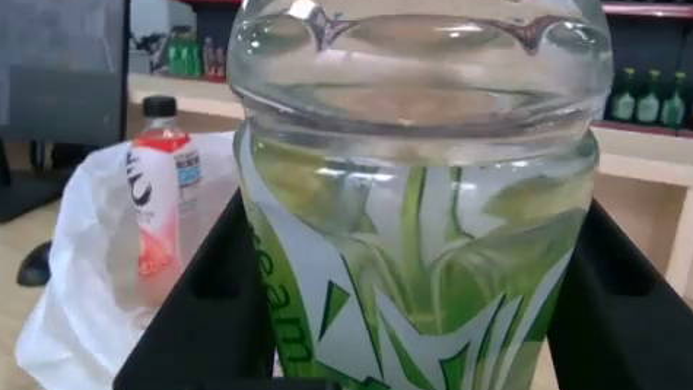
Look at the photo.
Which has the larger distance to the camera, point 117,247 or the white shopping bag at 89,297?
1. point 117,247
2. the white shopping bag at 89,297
1.
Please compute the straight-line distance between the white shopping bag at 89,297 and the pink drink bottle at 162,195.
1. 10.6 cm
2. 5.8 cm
1.
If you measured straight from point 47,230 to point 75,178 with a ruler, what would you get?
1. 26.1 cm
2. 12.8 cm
1.
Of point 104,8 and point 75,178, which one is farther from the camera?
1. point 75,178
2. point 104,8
2.
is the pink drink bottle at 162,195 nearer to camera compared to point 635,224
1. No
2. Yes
2.
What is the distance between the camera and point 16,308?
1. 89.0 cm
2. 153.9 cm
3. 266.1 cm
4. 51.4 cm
4.
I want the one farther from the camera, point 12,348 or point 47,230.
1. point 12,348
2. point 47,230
2.
